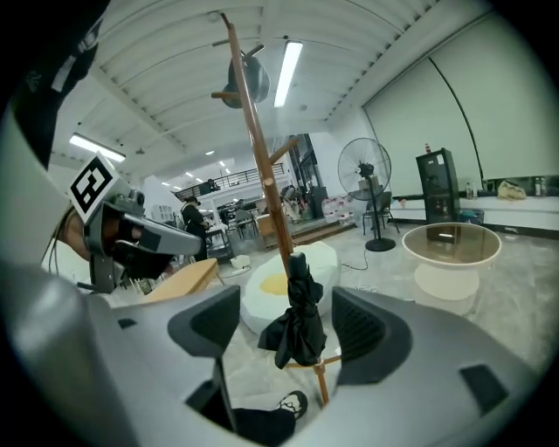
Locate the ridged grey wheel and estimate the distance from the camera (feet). I can't spot any ridged grey wheel.
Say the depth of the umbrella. 0.8 feet
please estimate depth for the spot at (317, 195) 12.1 feet
